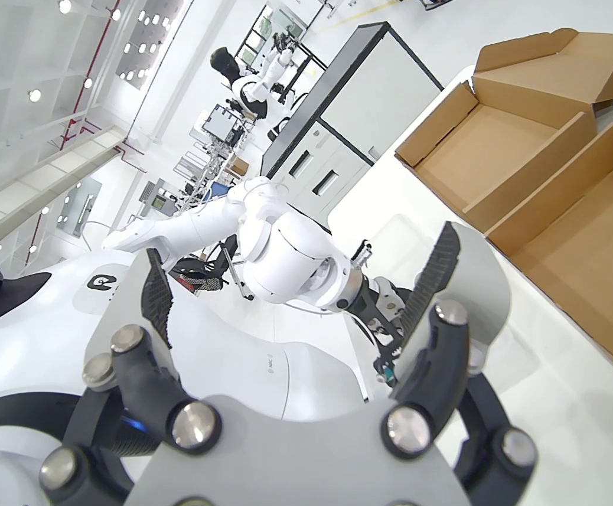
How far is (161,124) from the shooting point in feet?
18.407

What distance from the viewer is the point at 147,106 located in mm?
5417

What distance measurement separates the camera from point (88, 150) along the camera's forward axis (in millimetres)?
5309

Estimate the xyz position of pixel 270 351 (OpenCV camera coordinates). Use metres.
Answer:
(-0.071, 0.180, 0.531)

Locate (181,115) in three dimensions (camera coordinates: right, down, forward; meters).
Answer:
(-2.593, -2.767, 5.511)

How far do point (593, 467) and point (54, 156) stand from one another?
719.1 cm

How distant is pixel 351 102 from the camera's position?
95.2 cm

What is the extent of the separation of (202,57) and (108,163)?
2842mm

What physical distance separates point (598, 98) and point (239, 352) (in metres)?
0.665

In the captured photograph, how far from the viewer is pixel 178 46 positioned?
4.932 meters

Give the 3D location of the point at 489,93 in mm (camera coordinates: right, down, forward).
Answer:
(385, -337, 564)

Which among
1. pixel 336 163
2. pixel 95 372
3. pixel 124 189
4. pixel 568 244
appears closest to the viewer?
pixel 95 372

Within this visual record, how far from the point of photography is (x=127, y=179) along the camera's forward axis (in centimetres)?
567.7

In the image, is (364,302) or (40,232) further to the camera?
(40,232)

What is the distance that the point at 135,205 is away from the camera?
583.5 centimetres

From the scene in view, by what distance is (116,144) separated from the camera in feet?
18.369

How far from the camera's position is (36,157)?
4.890m

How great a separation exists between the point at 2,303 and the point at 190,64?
6.227 m

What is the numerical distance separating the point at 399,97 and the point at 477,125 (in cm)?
48.2

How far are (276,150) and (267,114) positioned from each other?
3.484 ft

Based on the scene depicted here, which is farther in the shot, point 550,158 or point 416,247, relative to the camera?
point 416,247

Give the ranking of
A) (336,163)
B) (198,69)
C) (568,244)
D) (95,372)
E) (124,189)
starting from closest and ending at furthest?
1. (95,372)
2. (568,244)
3. (336,163)
4. (198,69)
5. (124,189)
